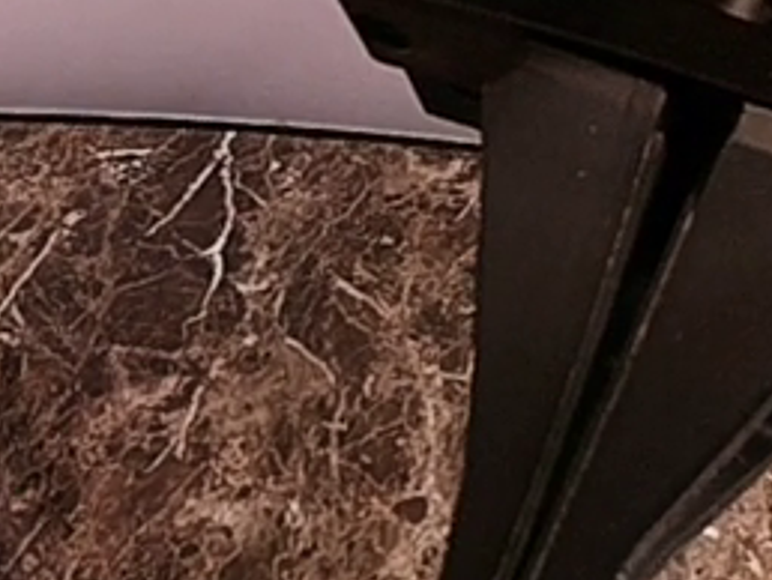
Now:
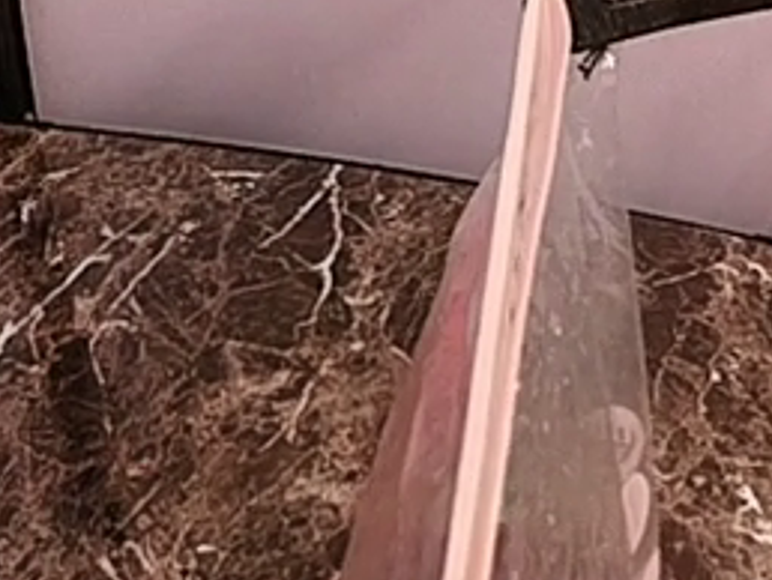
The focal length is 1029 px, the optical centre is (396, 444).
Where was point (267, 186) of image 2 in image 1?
[155, 164]
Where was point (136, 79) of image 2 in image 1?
[18, 56]
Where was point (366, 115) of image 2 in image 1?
[260, 72]
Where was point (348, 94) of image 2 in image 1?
[239, 52]
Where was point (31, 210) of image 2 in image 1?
out of view
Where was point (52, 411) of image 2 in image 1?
out of view
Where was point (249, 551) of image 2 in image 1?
out of view
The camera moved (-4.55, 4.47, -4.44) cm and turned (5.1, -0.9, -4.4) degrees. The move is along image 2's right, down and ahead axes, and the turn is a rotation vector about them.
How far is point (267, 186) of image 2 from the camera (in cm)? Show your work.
Match in image 1: (155, 164)
Lens distortion: too large to triangulate
Estimated depth ~ 71.8 cm
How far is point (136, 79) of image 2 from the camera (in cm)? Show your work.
Match in image 1: (18, 56)
Lens distortion: too large to triangulate
Estimated depth ~ 80.1 cm
